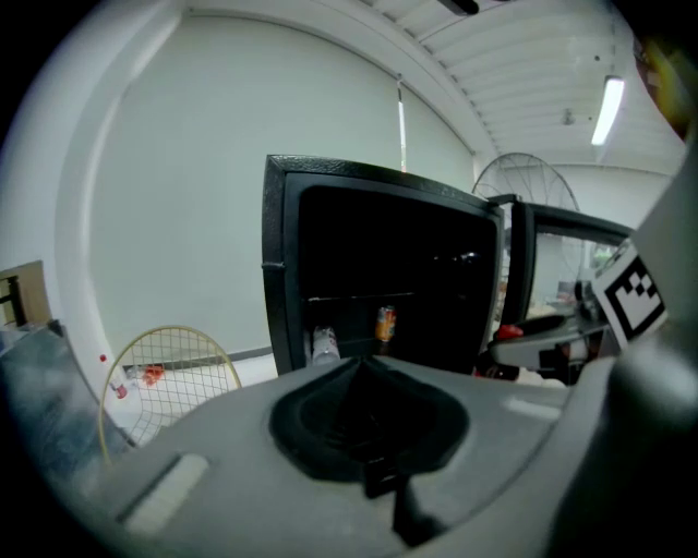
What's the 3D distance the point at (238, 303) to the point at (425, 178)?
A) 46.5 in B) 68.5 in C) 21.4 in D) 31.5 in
D
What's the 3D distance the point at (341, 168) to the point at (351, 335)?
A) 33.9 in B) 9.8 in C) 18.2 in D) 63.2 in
C
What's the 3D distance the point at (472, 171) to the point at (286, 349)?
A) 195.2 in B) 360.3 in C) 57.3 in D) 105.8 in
D
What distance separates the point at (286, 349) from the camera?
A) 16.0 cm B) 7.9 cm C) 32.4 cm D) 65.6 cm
A
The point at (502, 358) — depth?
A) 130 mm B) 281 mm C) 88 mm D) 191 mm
A
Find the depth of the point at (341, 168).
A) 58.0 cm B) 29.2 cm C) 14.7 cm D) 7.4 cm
C
